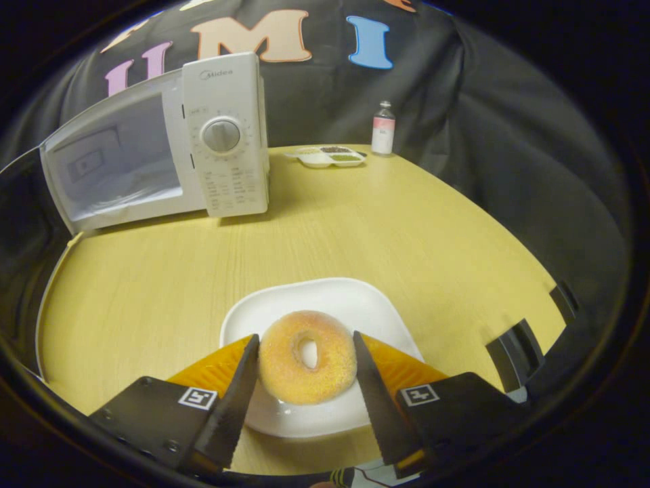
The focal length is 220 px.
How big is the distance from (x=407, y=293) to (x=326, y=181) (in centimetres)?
28.7

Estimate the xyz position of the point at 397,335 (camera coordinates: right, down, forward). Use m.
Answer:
(0.058, 0.081, 0.151)

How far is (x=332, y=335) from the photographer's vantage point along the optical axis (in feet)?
0.404

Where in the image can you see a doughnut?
[307, 355]

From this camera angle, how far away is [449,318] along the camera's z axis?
17.0 centimetres

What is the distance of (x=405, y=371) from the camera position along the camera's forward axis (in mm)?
88

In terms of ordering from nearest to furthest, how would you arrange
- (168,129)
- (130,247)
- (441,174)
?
1. (168,129)
2. (130,247)
3. (441,174)

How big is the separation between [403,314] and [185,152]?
1.068ft

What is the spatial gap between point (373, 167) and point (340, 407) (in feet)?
1.675

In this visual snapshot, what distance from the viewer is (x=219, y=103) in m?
0.161

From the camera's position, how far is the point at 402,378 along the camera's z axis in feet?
0.266

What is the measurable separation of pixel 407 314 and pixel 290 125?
65.9 centimetres

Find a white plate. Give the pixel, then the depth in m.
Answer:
(317, 304), 0.178 m

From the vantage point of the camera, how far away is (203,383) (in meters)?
0.069

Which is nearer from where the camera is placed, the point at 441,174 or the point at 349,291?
the point at 349,291

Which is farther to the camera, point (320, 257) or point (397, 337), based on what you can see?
point (320, 257)

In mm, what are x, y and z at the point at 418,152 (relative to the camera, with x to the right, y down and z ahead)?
(389, -417, 753)

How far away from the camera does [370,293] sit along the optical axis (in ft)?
0.612

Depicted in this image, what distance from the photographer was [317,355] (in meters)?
0.114
